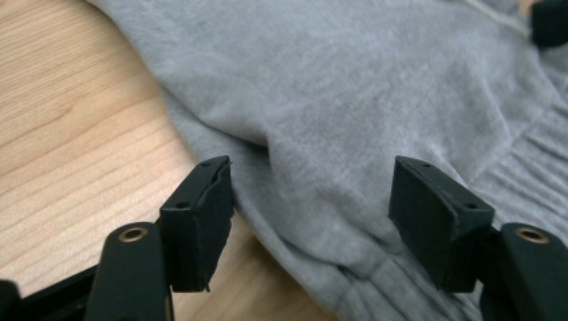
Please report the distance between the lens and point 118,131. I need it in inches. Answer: I'd estimate 5.5 inches.
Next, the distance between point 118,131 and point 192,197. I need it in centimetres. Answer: I get 9.0 centimetres.
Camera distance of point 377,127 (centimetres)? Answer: It's roughly 13.6 centimetres from the lens.
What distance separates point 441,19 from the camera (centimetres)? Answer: Estimated at 18.5 centimetres.
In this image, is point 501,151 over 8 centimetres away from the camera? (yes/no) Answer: yes
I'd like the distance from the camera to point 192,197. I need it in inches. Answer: Close to 2.8 inches.
